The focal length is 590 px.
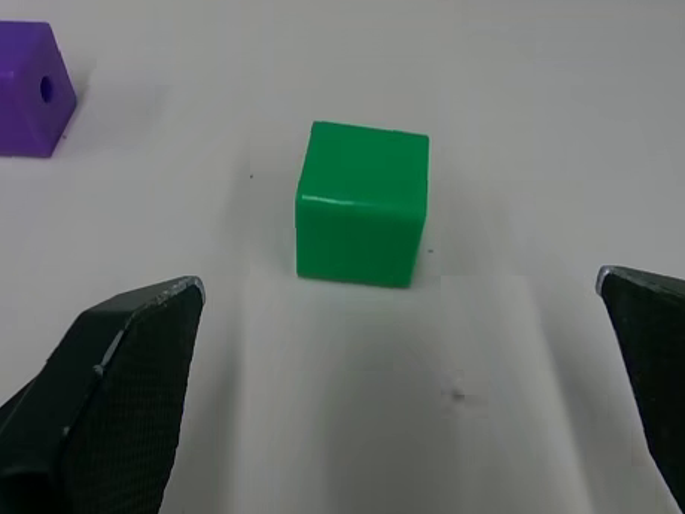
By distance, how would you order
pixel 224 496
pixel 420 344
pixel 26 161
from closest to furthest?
pixel 224 496 < pixel 420 344 < pixel 26 161

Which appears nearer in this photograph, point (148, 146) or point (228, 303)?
point (228, 303)

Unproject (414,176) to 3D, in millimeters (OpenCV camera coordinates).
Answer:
(16, -18, 131)

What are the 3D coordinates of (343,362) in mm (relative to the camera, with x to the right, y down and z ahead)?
(0, 23, 129)

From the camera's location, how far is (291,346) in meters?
0.131

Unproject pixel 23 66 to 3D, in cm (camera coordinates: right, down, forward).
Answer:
(-8.7, -5.2, 15.7)

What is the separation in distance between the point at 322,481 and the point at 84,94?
14.8 centimetres

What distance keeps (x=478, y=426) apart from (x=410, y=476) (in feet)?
0.059

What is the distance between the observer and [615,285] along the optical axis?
10.4 cm

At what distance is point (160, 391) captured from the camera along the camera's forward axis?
3.22 inches

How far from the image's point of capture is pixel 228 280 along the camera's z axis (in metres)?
0.142

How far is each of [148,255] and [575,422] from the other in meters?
0.106

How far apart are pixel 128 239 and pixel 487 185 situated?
9.9 cm

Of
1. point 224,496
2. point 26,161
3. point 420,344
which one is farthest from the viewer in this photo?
point 26,161

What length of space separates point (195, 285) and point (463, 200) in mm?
88

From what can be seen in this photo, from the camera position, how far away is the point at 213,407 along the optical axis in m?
0.121

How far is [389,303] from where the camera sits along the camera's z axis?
140 millimetres

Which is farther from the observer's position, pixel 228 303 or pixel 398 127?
pixel 398 127

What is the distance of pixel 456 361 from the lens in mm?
131

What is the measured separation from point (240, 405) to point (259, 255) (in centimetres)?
4.1

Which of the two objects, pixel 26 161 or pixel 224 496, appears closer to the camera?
pixel 224 496

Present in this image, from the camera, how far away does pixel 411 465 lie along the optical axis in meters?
0.115

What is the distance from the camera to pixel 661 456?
8.8 cm
